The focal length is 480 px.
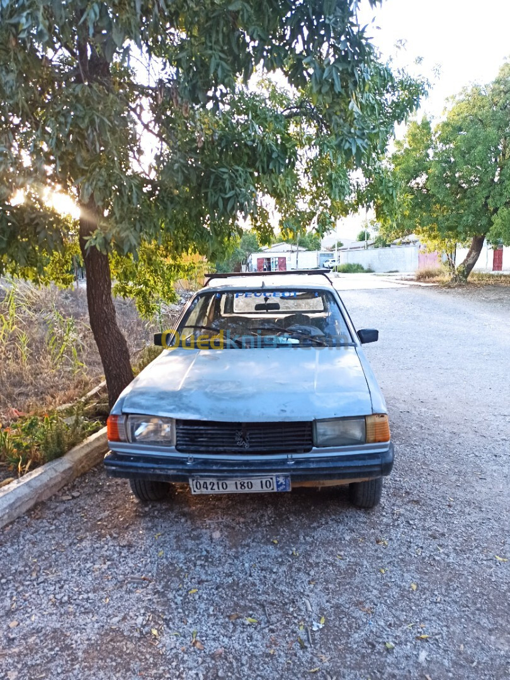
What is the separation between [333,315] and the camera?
4.12 metres

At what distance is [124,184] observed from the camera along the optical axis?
9.84 feet

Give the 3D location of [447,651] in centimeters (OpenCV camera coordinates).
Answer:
(84, 136, 210)

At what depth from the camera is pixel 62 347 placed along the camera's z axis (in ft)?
21.9

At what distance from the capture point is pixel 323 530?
3.04 m

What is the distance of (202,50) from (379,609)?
10.5ft

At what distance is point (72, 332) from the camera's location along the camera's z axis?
23.6 feet

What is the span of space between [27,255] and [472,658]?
3578 mm

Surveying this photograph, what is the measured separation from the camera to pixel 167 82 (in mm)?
3439

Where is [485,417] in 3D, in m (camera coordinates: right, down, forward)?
(2.45, 0.83, 5.12)

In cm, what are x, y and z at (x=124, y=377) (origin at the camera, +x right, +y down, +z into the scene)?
(-133, 38, 489)

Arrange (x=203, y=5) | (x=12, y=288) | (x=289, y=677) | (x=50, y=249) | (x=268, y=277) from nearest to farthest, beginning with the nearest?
1. (x=289, y=677)
2. (x=203, y=5)
3. (x=50, y=249)
4. (x=268, y=277)
5. (x=12, y=288)

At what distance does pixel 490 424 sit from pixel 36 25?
4.94 metres

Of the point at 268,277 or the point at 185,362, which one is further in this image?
the point at 268,277

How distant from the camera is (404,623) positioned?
227 centimetres

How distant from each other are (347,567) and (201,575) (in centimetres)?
81

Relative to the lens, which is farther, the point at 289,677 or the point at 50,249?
the point at 50,249

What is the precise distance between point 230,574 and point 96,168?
8.33 feet

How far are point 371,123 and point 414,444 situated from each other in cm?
282

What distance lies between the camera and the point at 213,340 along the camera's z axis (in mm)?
3943

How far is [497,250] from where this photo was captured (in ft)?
89.2

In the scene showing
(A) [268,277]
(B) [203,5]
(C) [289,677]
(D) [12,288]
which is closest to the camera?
(C) [289,677]

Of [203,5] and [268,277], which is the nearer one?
[203,5]
